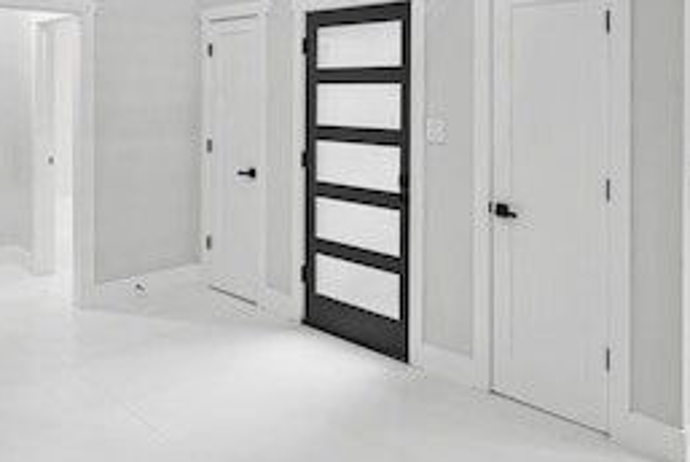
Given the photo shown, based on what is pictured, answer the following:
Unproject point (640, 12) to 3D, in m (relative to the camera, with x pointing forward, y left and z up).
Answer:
(2.79, -1.26, 0.94)

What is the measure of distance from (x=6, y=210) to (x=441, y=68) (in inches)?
169

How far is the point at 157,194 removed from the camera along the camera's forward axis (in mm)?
5292

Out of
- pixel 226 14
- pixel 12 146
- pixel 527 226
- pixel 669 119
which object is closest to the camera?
pixel 669 119

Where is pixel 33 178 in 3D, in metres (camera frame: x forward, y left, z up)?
(5.85, 2.60, 0.50)

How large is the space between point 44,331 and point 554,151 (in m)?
3.32

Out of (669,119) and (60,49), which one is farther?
(60,49)

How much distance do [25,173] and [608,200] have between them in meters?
4.96

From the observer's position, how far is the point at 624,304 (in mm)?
3084

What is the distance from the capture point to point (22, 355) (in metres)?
4.20

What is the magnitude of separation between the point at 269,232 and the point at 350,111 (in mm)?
1130

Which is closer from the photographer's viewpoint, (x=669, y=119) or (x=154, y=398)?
(x=669, y=119)

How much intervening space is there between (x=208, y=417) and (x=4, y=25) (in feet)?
13.7

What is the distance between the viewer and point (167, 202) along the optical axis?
17.6 feet

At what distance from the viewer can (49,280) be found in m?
5.75

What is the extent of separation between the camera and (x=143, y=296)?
5.23 m

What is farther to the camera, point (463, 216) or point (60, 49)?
point (60, 49)

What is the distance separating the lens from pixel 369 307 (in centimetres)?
428

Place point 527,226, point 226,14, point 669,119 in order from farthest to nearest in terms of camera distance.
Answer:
1. point 226,14
2. point 527,226
3. point 669,119

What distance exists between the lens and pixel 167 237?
541cm

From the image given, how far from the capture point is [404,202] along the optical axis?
12.9ft

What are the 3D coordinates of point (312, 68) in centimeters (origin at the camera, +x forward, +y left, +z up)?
(439, 21, 109)

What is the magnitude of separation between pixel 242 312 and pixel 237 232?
0.59m
